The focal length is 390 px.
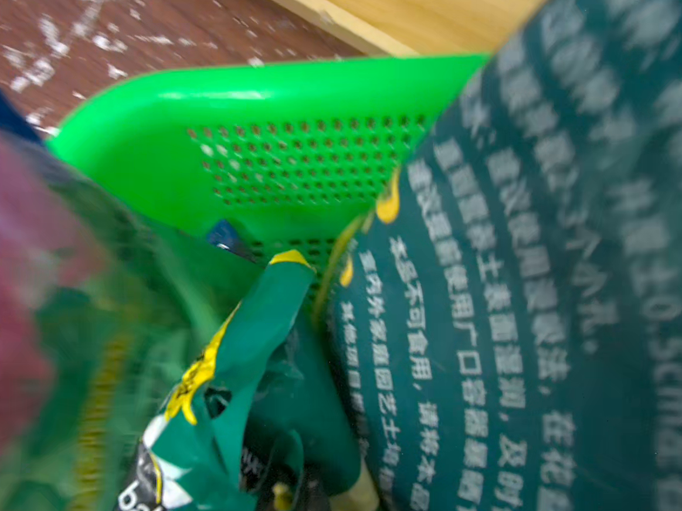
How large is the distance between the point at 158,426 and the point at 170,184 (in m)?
0.124

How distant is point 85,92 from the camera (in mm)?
251

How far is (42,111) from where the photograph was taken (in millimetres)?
246

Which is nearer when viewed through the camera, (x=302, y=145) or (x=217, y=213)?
(x=302, y=145)

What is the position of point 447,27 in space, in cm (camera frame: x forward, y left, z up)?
(24.2, -5.9, 12.2)

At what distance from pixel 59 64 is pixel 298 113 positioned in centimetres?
21.6

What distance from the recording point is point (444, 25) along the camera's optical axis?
0.242 m

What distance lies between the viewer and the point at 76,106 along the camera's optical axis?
0.817 feet

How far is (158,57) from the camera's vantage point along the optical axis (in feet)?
0.853

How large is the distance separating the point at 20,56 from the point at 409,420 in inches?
13.03

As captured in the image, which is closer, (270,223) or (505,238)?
(505,238)

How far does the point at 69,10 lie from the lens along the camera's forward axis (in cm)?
26.0

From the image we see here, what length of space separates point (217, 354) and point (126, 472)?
35mm

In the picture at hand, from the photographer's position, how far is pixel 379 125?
16.3cm

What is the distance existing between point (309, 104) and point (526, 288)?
4.31 inches

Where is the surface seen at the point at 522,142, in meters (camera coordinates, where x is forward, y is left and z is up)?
(0.067, -0.028, 0.016)

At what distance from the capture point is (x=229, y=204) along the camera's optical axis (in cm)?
19.8

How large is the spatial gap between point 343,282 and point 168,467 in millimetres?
61

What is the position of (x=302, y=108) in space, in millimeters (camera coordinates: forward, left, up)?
(154, 16, 53)

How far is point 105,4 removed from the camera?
263 millimetres

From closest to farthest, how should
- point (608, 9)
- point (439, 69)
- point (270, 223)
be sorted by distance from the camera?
1. point (608, 9)
2. point (439, 69)
3. point (270, 223)

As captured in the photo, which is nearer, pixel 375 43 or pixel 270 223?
pixel 270 223

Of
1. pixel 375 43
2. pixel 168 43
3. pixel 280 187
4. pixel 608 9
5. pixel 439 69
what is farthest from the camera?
pixel 168 43
